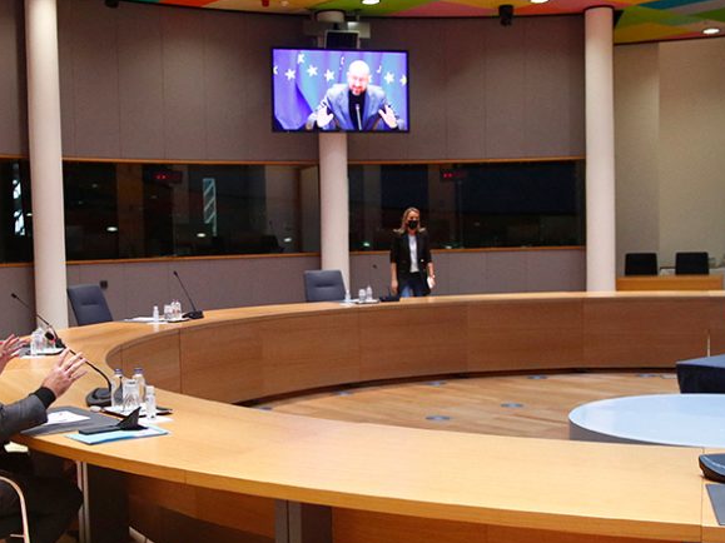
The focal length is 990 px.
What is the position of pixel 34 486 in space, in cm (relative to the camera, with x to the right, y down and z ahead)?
(-114, 75, 345)

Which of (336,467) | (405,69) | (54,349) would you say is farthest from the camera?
(405,69)

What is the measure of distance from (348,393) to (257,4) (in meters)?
5.22

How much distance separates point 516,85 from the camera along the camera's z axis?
12.4 metres

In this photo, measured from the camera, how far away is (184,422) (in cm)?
357

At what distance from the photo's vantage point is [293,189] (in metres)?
12.3

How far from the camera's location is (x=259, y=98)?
12.0m

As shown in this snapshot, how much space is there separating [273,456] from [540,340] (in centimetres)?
616

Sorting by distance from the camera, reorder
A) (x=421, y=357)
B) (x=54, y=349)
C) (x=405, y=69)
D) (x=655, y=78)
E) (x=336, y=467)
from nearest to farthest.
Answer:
(x=336, y=467)
(x=54, y=349)
(x=421, y=357)
(x=405, y=69)
(x=655, y=78)

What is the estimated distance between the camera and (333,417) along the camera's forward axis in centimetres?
716

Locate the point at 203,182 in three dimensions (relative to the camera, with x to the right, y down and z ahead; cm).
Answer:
(-186, -104, 1177)

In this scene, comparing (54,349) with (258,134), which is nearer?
(54,349)

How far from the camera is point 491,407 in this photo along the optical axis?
7442mm

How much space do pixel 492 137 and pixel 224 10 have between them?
355 cm

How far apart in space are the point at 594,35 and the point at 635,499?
33.5 feet

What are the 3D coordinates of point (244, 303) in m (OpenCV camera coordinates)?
(-1.41, 0.39, 11.94)

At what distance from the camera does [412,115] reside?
12.4 metres

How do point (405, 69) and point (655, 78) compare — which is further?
point (655, 78)

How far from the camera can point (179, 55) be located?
11451mm

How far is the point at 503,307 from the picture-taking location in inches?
346

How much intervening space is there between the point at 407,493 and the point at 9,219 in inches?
353

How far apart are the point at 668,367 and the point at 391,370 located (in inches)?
97.7
